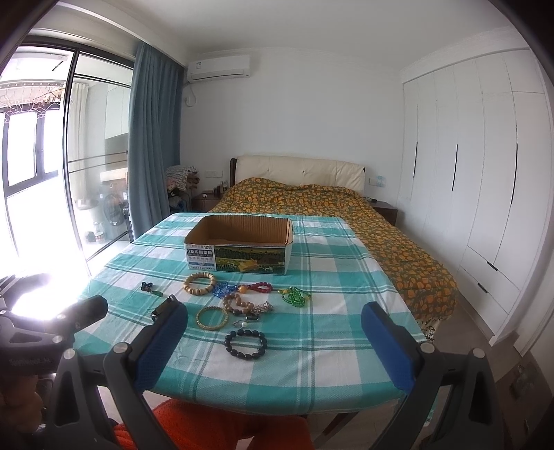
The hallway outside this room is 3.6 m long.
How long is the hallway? 3.6 m
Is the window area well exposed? No, the lower left by the glass is washed out by bright light.
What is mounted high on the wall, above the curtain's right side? A white air conditioner is mounted on the wall next to the curtain.
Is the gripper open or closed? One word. Open
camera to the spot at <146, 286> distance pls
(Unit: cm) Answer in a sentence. Measured from the camera, the spot at <146, 286> is 46.3 cm away.
